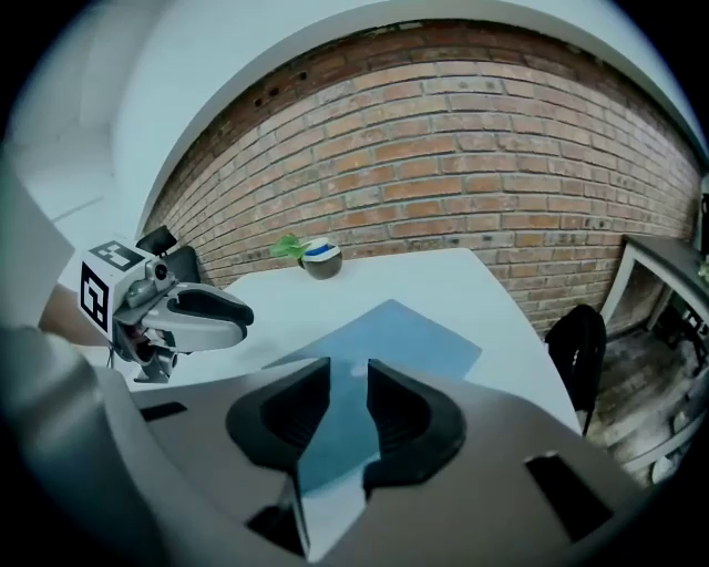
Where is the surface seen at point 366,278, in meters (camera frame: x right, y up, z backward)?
(0.033, 0.000, -0.366)

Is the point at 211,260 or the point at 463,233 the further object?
the point at 211,260

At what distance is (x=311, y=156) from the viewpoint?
0.467m

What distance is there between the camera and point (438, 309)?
0.753 ft

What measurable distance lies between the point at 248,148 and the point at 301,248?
0.558 metres

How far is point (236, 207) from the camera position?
2.112 feet

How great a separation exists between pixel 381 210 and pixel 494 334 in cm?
44.5

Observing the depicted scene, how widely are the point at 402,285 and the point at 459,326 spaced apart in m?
0.135

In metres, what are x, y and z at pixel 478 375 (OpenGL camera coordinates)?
(0.128, -0.099, -0.131)

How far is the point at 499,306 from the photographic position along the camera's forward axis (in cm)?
19.7

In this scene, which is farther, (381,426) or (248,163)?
(248,163)

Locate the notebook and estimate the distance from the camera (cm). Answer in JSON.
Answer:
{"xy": [414, 333], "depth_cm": 19.9}

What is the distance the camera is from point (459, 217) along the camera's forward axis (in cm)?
43.8

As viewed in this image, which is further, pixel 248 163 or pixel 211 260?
pixel 211 260

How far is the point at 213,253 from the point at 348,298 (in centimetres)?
101.2

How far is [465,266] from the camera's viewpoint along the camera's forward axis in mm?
311

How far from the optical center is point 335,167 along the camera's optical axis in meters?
0.469

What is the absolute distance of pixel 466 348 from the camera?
0.160 m
